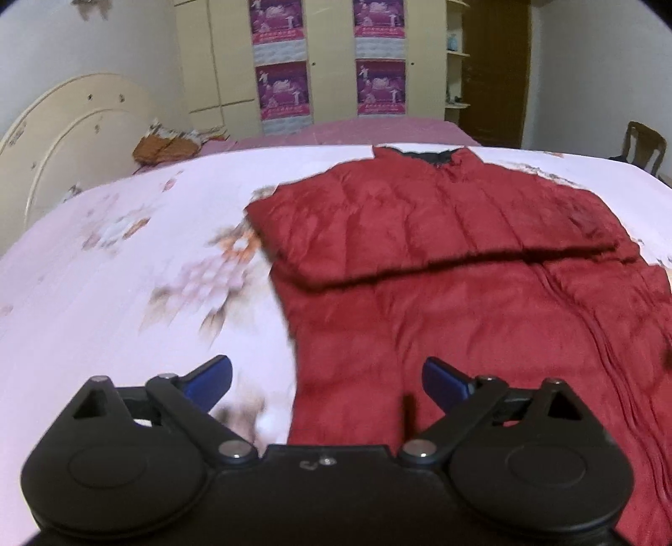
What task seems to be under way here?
Folding a jacket on a bed.
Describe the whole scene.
A red quilted jacket lies partly folded on a bed with a pale floral sheet, and a black gripper with blue-lined fingertips is in front of it. Behind the bed are cream cupboards with purple posters, a brown door and part of a chair.
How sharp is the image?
The image is somewhat soft, with fine details a little blurred.
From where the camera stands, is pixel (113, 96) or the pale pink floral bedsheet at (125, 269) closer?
pale pink floral bedsheet at (125, 269)
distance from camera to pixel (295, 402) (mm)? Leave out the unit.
178
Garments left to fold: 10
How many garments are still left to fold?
There are 10 garments left to fold.
